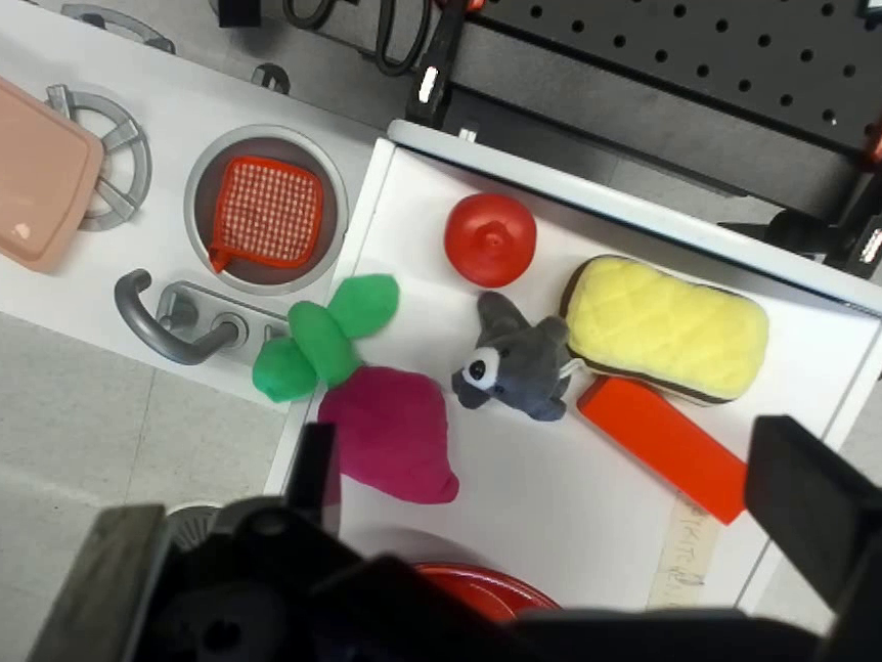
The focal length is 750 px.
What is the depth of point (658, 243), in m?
0.346
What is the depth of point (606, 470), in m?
0.375
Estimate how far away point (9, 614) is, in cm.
141.4
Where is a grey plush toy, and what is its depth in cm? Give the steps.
Position in the image: (515, 371)
Edges: (477, 348), (569, 379)
Apparent size = √((569 - 477)² + (379 - 348)²) = 97 px
Actual size ≈ 4.1 cm
Depth = focal length · actual size / apparent size = 750 · 4.1 / 97 = 31.7 cm
